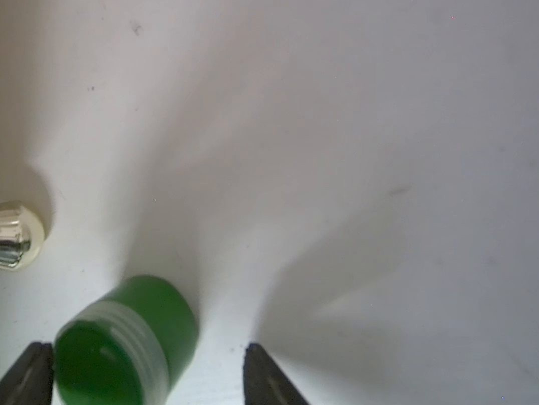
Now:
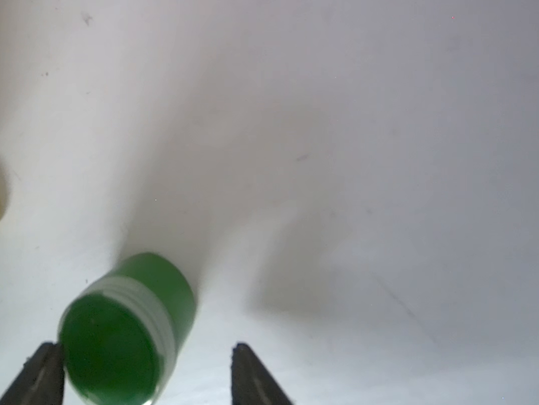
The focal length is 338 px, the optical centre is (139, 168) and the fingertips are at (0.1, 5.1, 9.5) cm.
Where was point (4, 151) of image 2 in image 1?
[49, 169]
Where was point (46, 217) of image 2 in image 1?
[93, 241]
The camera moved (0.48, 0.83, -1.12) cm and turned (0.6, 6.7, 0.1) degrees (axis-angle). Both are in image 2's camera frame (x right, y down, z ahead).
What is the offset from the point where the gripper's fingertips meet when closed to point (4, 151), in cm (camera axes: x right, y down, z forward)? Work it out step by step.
In image 1: (49, 169)
Lens distortion: small, but non-square pixels can throw off triangulation
Estimated depth ≈ 13.7 cm
Right of the camera = (x − centre x) × depth / focal length = (4 − 139) × 13.7 / 338 = -5.5 cm
Down from the camera = (y − centre y) × depth / focal length = (151 − 168) × 13.7 / 338 = -0.7 cm
From the fingertips = (right, down, depth) − fingertips = (-5.5, -0.7, 13.7) − (0.1, 5.1, 9.5) = (-5.6, -5.8, 4.2) cm
Between the fingers? no
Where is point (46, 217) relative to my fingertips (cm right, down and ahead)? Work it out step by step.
In image 1: (93, 241)
Lens distortion: small
Corrected for the turn = (93, 241) rotated by (-0.6, -6.7, -0.1) degrees = (52, 247)
Parallax in y = 247 − 217 = 30 px
Pixels from centre = 247 − 168 = 79 px
Depth = (focal length × move down − pixels from centre × move ahead) / parallax = (338 × 0.83 − 79 × (-1.12)) / 30 = (280.54 − (-88.48)) / 30 = 369.02 / 30 = 12.3 cm
Right of the camera ≈ -3.4 cm
Down from the camera ≈ 1.6 cm
From the fingertips = (right, down, depth) − fingertips = (-3.4, 1.6, 12.3) − (0.1, 5.1, 9.5) = (-3.5, -3.5, 2.8) cm
Between the fingers? no
